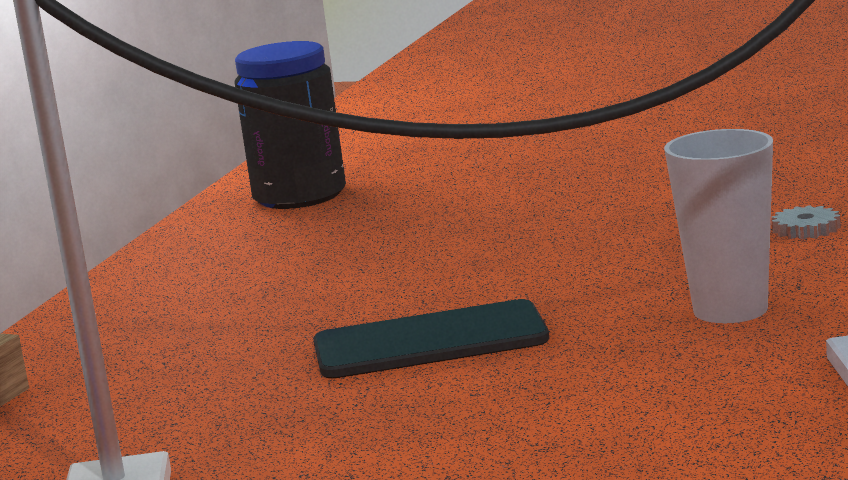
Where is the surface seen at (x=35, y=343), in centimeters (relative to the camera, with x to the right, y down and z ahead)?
(-26.9, 7.2, 131.7)

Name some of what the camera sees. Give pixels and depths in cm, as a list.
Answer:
- cup (724, 219): 117.0 cm
- jar (286, 144): 153.0 cm

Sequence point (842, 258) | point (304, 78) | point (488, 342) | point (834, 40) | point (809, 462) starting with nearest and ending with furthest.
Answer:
point (809, 462) → point (488, 342) → point (842, 258) → point (304, 78) → point (834, 40)

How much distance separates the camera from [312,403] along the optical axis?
115.5cm

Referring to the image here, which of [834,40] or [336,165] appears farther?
[834,40]

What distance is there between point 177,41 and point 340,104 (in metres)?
0.359

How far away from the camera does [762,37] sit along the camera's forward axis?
0.993 m

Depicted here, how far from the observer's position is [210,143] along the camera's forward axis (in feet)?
7.338

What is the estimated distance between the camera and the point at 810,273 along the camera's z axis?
1266mm

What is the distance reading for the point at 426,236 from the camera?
4.727 ft

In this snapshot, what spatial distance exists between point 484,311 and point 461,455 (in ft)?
0.670

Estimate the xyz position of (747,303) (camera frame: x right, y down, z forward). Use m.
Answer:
(0.203, 0.040, 1.194)

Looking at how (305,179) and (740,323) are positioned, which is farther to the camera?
(305,179)

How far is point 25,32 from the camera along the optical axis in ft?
3.169

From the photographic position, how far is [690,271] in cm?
120.2

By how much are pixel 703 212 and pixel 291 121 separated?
456 millimetres

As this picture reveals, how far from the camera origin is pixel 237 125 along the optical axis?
7.557 feet

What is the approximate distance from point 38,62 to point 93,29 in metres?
0.033
